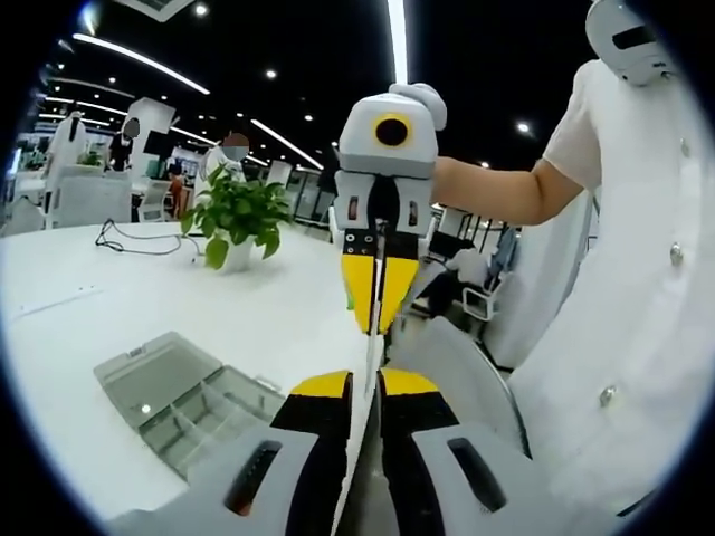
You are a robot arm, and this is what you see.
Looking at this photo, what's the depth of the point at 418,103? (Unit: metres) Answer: 0.139m
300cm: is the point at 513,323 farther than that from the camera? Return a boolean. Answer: false
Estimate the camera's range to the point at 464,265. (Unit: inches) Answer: 101.6in
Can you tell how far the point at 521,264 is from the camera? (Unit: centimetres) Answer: 216.3cm
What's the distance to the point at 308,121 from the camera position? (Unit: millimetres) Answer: 4004mm
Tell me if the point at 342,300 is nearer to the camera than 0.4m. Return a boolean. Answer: false
